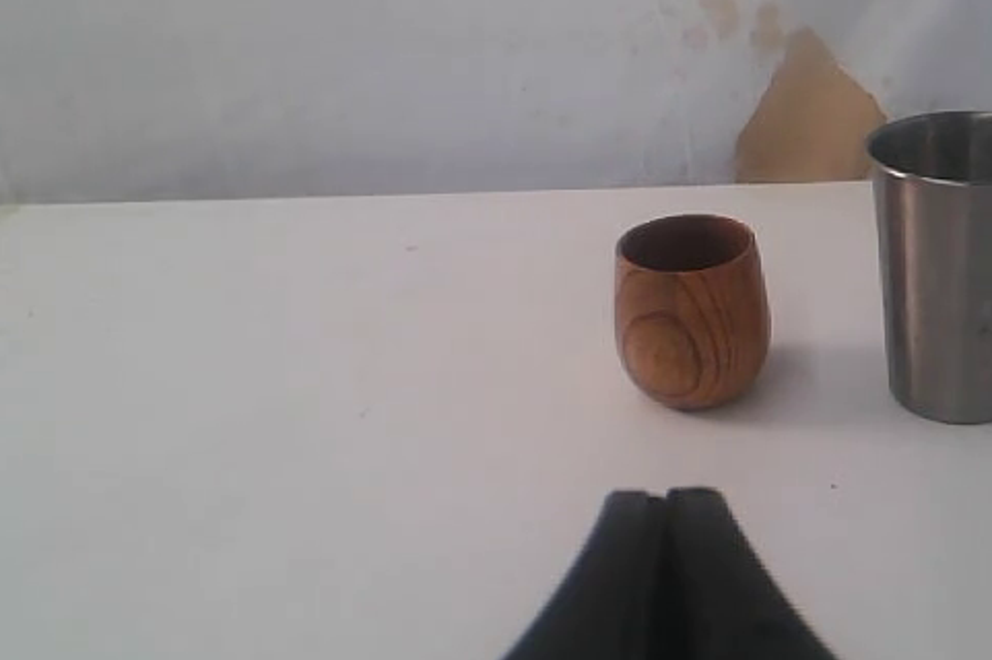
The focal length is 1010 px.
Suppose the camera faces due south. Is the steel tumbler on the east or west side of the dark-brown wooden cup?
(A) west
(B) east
(A) west

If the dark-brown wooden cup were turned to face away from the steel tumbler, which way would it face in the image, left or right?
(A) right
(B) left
(B) left

